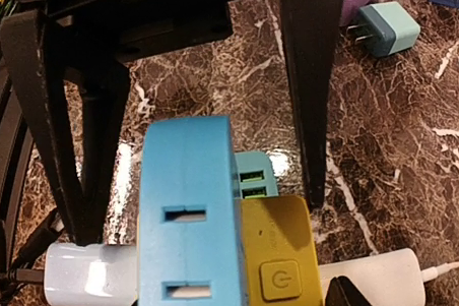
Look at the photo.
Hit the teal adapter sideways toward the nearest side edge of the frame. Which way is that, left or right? right
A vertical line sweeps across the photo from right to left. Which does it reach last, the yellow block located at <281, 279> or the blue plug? the blue plug
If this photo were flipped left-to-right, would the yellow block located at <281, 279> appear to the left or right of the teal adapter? right
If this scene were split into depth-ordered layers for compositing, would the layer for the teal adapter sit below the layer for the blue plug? yes
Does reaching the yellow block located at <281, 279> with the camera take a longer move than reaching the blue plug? yes
